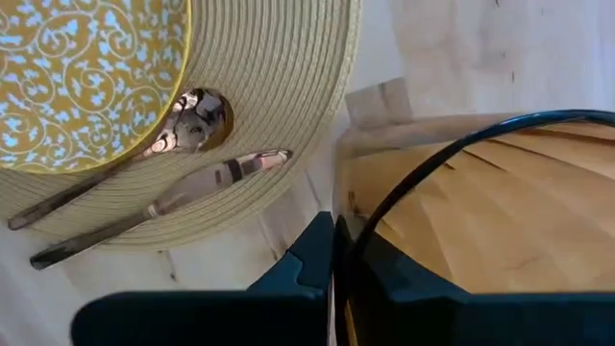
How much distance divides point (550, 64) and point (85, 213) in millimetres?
364

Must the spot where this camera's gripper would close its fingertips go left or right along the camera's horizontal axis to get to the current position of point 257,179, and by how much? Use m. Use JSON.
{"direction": "left", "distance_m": 0.048}

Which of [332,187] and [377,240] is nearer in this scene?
[377,240]

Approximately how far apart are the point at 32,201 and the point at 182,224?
11.8 centimetres

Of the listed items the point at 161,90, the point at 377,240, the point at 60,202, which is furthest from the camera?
the point at 60,202

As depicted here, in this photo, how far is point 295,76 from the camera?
0.707ft

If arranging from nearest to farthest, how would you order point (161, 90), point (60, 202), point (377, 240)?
point (377, 240), point (161, 90), point (60, 202)

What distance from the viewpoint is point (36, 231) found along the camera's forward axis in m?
0.25

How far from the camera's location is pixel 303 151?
231 millimetres

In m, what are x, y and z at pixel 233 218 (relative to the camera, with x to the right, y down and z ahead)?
(-0.057, 0.035, 0.246)

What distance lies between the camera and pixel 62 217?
245 mm

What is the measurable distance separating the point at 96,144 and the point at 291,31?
6.11 inches

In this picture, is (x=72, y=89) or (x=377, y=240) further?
(x=72, y=89)

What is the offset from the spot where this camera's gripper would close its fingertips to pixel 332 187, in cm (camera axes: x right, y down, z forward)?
(1.0, -0.8, 13.0)

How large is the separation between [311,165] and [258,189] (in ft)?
0.15

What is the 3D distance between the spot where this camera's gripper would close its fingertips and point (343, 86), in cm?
13.6

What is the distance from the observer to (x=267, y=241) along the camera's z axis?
252 millimetres

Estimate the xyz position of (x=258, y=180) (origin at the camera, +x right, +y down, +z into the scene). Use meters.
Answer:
(-0.036, 0.004, 0.237)

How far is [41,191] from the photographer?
0.24m

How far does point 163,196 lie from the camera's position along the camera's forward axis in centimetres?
24.0

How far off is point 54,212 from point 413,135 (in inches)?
11.16

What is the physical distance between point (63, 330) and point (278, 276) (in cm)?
32.5

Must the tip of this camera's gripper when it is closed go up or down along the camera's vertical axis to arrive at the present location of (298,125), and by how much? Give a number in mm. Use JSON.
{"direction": "up", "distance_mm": 54}

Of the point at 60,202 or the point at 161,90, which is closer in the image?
the point at 161,90

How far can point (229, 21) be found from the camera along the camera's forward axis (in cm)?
20.6

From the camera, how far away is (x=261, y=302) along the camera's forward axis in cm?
3.4

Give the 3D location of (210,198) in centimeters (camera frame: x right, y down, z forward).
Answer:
(-7.4, 1.9, 24.0)
